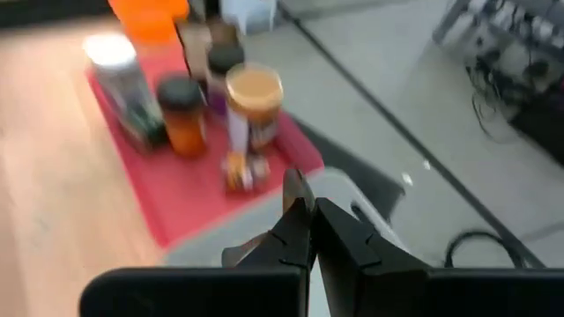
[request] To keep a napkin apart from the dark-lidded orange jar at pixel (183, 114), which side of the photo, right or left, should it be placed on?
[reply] right
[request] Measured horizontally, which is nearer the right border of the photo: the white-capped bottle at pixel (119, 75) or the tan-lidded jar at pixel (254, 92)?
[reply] the tan-lidded jar
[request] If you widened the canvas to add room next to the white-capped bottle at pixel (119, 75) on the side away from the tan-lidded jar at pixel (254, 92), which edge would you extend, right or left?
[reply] left
